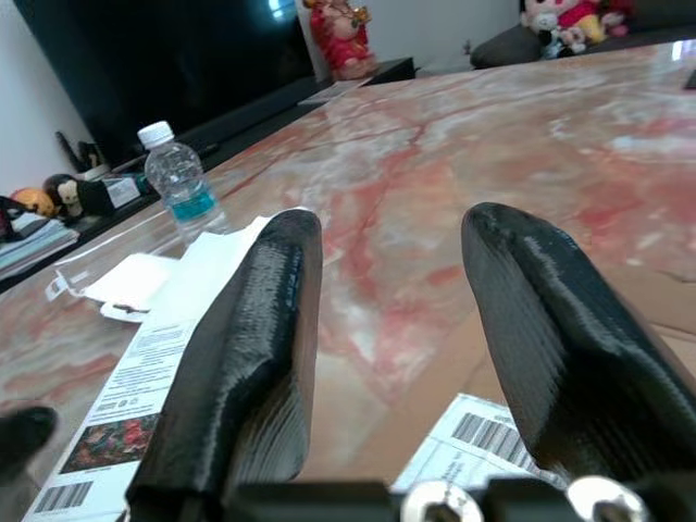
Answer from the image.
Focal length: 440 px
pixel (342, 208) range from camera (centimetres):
46.7
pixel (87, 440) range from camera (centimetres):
24.1
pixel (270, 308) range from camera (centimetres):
6.1
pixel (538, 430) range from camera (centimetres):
6.8
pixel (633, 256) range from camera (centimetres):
28.3
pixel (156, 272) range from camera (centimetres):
42.1
